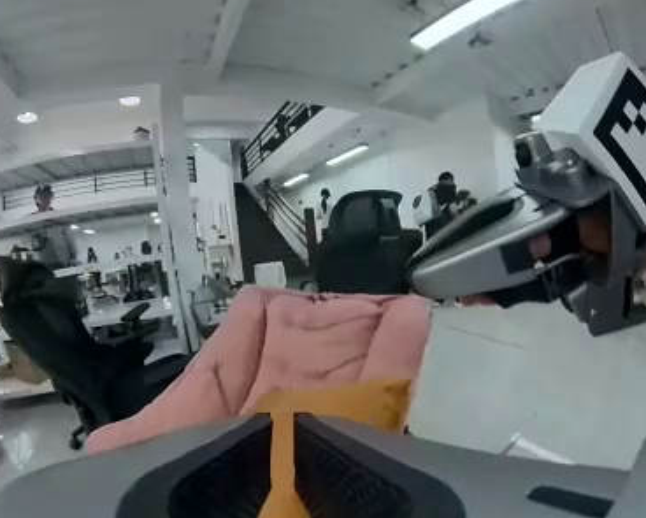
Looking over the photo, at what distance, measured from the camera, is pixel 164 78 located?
2043 mm

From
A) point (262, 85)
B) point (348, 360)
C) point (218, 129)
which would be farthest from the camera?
point (218, 129)

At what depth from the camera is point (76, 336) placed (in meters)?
0.841

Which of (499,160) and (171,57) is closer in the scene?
(171,57)

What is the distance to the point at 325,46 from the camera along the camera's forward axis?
236.6cm

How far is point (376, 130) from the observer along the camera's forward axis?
4.732 m

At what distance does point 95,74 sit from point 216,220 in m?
3.607

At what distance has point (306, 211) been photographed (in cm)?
520.5

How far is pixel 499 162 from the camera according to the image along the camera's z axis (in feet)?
10.797

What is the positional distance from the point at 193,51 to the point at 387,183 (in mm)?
3722

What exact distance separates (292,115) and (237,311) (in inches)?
233.04

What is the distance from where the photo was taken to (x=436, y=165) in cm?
401.2

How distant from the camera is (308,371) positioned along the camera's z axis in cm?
67.5

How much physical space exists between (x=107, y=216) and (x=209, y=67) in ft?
5.745

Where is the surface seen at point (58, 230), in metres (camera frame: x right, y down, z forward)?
(-2.534, -0.337, 1.843)

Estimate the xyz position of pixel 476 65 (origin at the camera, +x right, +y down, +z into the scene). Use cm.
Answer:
(189.4, -232.7, 268.4)

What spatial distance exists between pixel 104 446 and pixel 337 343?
0.654 meters

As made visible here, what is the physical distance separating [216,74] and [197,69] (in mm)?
234

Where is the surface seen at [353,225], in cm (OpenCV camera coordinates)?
(10.7, -11.6, 92.4)

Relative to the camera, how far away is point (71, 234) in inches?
78.17

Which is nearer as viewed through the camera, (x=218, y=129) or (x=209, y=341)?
(x=209, y=341)

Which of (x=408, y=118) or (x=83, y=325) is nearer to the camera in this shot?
(x=83, y=325)

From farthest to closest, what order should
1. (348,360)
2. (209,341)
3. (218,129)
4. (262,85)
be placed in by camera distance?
(218,129) → (262,85) → (209,341) → (348,360)
